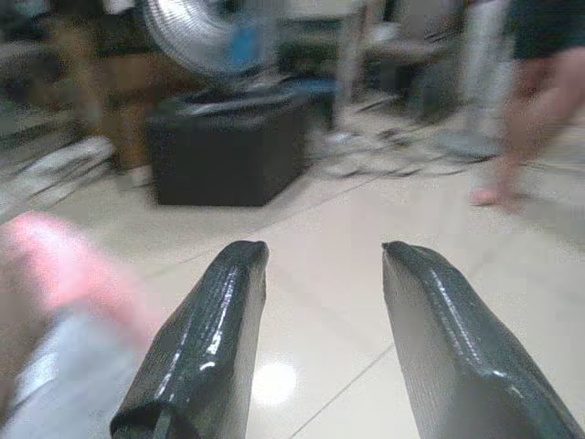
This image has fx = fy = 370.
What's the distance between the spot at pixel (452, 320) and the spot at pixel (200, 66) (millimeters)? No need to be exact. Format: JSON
{"estimate_mm": 1110}
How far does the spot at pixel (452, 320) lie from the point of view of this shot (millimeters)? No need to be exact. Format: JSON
{"estimate_mm": 63}
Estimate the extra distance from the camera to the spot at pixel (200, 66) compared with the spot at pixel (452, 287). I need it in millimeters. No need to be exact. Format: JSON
{"estimate_mm": 966}
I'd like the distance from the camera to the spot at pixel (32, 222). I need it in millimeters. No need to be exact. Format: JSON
{"estimate_mm": 538}
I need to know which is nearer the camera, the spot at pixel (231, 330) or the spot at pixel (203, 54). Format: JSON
{"estimate": "spot at pixel (231, 330)"}
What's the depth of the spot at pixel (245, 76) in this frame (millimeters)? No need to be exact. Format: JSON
{"estimate_mm": 1127}
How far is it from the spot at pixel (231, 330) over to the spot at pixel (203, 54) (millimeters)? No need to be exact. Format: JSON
{"estimate_mm": 1105}
